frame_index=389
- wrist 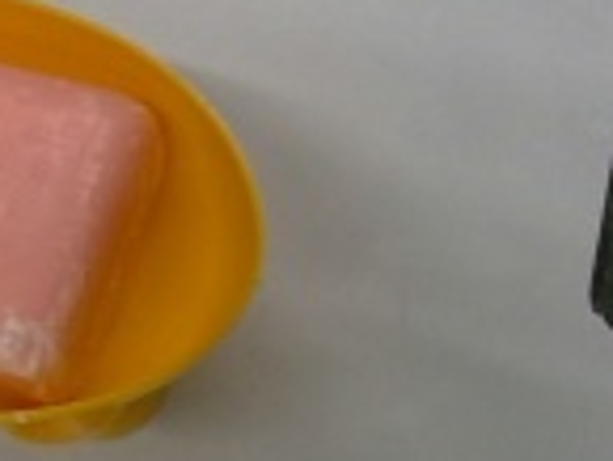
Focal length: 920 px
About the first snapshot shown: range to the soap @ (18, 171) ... 0.15 meters.
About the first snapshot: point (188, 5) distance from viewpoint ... 0.22 meters.
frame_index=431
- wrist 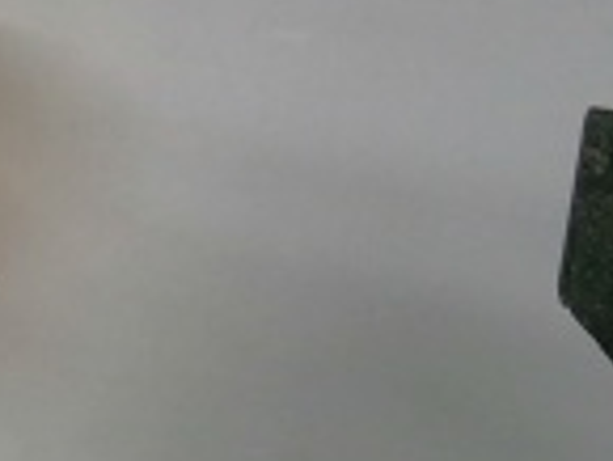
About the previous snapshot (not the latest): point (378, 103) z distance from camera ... 0.21 meters.
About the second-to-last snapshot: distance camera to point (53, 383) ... 0.14 meters.
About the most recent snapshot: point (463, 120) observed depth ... 0.23 meters.
